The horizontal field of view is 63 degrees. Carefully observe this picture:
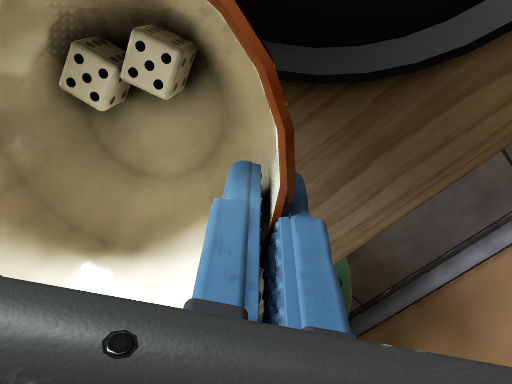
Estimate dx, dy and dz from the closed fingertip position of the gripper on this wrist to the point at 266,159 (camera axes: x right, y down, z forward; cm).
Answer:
(0.2, -1.1, 0.1)

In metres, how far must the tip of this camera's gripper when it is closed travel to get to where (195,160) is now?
0.045

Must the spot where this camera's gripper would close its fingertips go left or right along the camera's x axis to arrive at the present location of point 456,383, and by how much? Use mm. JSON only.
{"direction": "right", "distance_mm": 29}

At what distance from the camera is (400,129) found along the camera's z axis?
273mm

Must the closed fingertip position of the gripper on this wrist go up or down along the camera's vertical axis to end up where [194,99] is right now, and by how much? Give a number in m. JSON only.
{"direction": "up", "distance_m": 0.037}

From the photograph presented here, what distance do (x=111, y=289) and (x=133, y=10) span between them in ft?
0.347

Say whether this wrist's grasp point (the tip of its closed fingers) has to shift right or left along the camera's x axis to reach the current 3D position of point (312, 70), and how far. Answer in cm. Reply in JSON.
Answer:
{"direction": "right", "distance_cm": 2.9}

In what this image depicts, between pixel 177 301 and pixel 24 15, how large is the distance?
0.378ft

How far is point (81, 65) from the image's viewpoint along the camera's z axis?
0.153 metres

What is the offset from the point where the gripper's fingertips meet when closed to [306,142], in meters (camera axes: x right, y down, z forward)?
(0.031, -0.032, 0.122)

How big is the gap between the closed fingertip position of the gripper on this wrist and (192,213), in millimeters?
42

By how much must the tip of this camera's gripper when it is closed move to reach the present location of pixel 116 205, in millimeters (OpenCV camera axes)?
(-65, 7, 33)

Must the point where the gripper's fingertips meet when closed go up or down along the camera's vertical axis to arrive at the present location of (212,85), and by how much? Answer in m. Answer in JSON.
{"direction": "up", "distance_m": 0.042}

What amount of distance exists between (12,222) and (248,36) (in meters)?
0.124

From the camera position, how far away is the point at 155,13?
0.152 meters

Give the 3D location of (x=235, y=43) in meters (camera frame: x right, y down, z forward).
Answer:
(-0.007, -0.050, 0.140)

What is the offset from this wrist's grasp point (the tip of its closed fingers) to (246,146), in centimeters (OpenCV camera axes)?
(-0.6, -1.7, 1.1)

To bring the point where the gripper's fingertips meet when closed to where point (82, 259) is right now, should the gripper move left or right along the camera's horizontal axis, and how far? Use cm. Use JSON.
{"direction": "left", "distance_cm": 7.3}

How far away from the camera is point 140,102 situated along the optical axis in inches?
6.98

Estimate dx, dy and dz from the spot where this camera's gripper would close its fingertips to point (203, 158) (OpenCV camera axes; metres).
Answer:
(-0.026, -0.014, 0.031)
